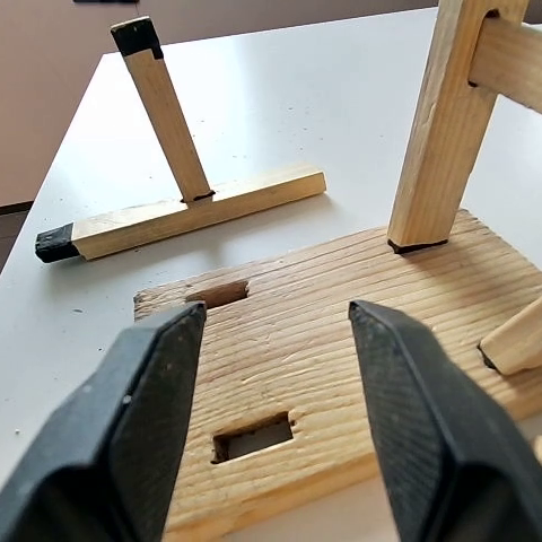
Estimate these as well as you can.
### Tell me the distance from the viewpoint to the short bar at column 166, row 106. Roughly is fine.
0.24 meters

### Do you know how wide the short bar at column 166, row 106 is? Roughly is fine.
0.02 meters

